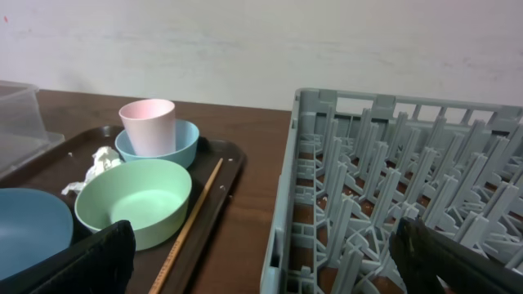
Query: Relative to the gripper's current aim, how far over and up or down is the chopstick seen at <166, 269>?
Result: 0.091 metres to the left / 0.144 metres down.
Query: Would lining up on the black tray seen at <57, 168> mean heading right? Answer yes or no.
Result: No.
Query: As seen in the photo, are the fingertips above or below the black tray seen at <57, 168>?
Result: Below.
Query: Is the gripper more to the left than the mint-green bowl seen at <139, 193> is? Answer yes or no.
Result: No.
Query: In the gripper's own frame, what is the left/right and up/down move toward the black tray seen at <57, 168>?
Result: 0.305 metres to the left / 0.124 metres down.
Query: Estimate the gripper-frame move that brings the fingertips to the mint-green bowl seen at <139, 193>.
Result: 0.155 metres to the left / 0.125 metres down / 0.210 metres forward.
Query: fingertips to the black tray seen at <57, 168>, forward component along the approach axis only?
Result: Approx. 0.271 metres.
